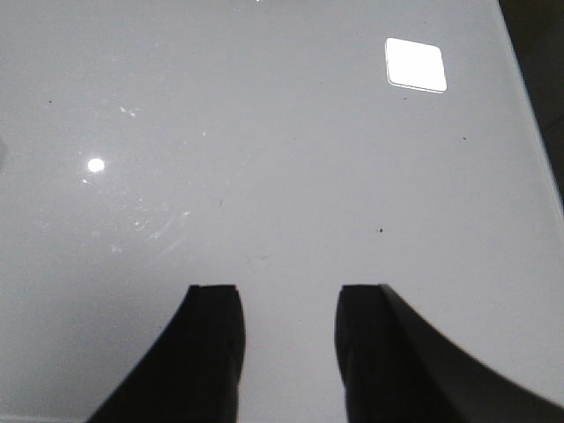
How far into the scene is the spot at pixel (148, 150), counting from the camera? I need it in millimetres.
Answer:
397 millimetres
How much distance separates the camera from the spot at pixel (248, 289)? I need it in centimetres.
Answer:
35.4 centimetres
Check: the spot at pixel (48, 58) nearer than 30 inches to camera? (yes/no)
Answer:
Yes
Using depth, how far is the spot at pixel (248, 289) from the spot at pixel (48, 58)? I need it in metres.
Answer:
0.296 metres
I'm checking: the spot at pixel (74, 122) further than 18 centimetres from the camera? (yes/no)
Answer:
Yes
